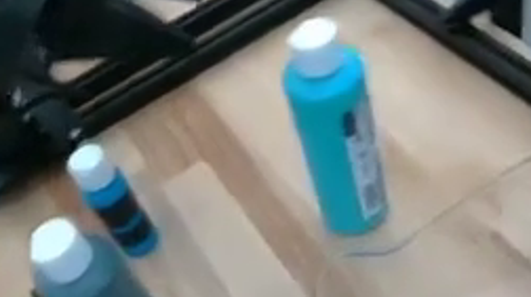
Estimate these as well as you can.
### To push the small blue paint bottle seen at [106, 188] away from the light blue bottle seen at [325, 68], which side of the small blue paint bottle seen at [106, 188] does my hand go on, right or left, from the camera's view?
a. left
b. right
b. right

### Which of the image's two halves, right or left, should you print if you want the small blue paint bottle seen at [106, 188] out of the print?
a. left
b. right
b. right

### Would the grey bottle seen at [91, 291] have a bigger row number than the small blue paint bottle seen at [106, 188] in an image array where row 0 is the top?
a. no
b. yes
b. yes

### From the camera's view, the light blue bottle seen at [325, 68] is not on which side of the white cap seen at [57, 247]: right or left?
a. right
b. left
b. left

